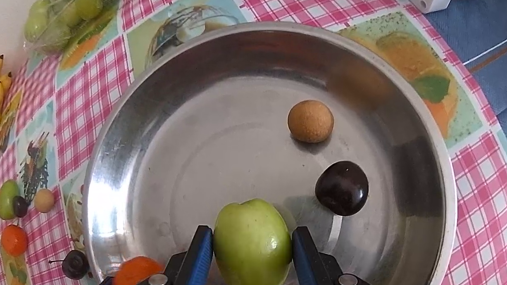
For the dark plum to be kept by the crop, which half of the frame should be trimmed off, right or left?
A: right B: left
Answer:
B
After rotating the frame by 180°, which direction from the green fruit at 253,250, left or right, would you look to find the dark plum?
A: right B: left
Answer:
B
